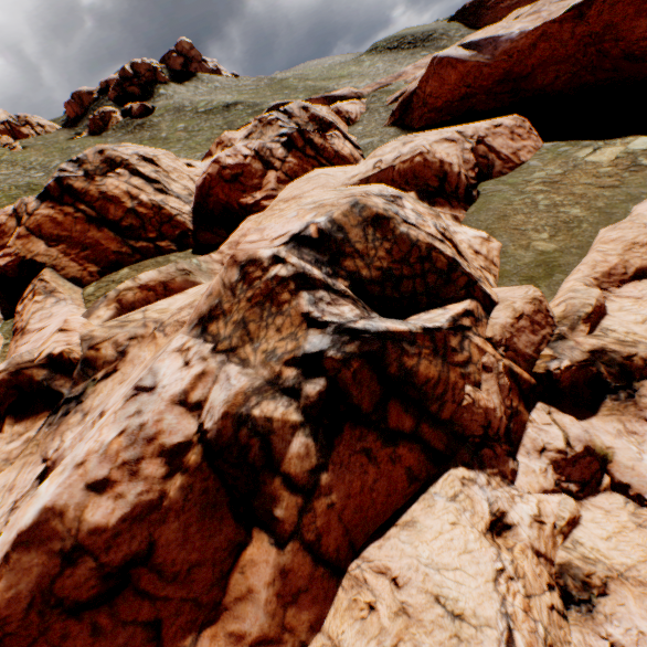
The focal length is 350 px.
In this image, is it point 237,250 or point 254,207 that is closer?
point 237,250

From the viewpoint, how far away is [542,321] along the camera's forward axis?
11.0m

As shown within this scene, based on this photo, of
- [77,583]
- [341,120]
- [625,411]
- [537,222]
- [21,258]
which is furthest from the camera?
[341,120]

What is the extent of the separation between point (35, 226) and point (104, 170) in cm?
679

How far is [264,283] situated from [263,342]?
164 centimetres

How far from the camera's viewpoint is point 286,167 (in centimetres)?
2716

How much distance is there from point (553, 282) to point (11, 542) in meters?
18.8

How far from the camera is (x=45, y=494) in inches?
262

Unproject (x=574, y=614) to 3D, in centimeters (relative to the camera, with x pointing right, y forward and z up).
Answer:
(520, 708, -601)

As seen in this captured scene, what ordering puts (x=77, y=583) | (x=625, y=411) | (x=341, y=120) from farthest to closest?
(x=341, y=120), (x=625, y=411), (x=77, y=583)

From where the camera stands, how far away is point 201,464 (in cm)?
731

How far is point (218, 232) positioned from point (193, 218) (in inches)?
92.5

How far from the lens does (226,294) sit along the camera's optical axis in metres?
9.80

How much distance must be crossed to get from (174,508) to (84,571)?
1736mm

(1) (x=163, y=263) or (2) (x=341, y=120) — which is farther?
(2) (x=341, y=120)

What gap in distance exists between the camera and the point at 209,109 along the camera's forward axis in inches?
2313

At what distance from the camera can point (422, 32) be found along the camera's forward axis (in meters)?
64.0

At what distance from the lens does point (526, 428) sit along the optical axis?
9.68 meters

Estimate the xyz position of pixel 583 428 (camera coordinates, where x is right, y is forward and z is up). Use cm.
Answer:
(690, 914, -280)

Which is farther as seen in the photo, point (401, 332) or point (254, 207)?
point (254, 207)

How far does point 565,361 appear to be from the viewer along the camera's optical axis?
9.93 meters

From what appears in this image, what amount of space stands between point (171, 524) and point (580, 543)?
8941mm

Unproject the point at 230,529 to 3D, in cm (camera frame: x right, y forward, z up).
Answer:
(-191, 726, -424)
